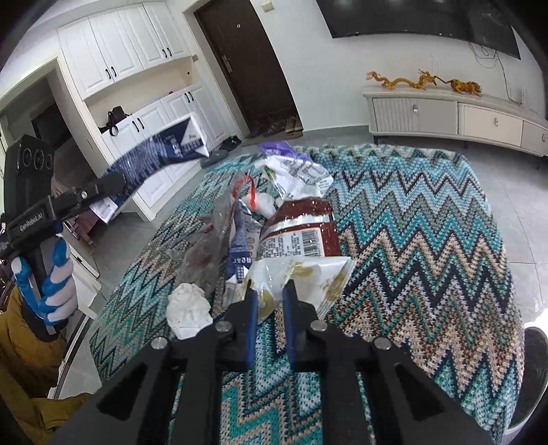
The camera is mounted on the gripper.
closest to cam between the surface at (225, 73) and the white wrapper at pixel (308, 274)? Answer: The white wrapper at pixel (308, 274), by the look of it.
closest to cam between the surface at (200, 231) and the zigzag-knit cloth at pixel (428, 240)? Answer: The zigzag-knit cloth at pixel (428, 240), by the look of it.
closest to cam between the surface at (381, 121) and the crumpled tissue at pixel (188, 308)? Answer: The crumpled tissue at pixel (188, 308), by the look of it.
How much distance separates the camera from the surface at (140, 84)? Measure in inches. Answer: It's 59.2 inches away.
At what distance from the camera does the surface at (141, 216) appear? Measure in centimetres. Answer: I'd say 177.0 centimetres.
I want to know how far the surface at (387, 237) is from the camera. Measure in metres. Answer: Somewhere near 0.213 metres.
